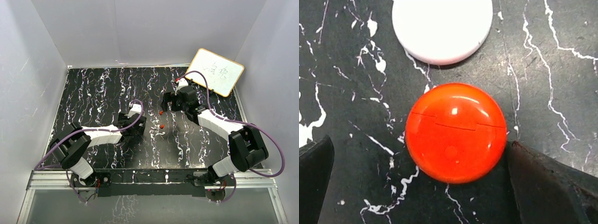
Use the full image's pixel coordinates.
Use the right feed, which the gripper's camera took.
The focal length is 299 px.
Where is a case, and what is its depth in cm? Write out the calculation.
Position in the image: (456, 132)
Edges: (405, 133), (507, 133)
Apparent span = 507 − 405 = 102 px
True span ≈ 4.8 cm
Depth = focal length × true span ÷ apparent span = 299 × 4.8 ÷ 102 = 14.1 cm
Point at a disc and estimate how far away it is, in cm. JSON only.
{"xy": [442, 13], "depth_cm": 14.5}
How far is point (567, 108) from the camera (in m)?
0.15
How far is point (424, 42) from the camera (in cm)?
14.5
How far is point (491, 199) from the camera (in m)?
0.16
